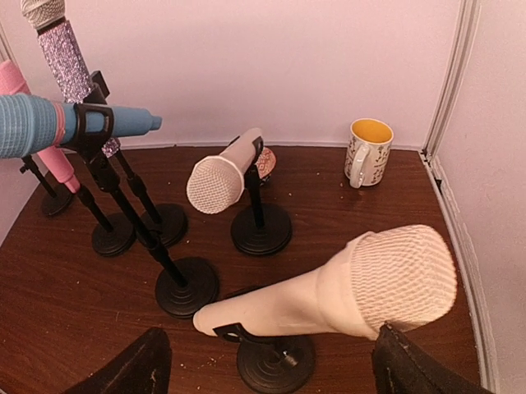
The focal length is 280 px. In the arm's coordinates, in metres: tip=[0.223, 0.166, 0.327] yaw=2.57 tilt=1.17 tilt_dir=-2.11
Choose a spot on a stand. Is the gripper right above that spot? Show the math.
Stand: pixel (274, 364)
Spot straight below the gripper: (289, 389)
Offset right in the picture ~ -0.019 m
Offset up in the picture ~ 0.037 m
Picture right, in the arm's axes = (cos(yaw), sin(yaw)) = (cos(2.57), sin(2.57)) = (-0.841, 0.541)
Picture up, in the arm's axes = (-sin(yaw), cos(yaw)) = (-0.541, -0.841)
Move = offset right * picture right + offset up * picture up = -0.019 * (-0.841, 0.541) + 0.037 * (-0.541, -0.841) = (-0.004, -0.041) m
New position = tip + move = (0.223, 0.166) + (-0.004, -0.041) = (0.219, 0.125) m
Length of the move = sqrt((-0.004)**2 + (-0.041)**2) = 0.041 m
Lined up (within 0.02 m)? 0.041 >= 0.02, so no
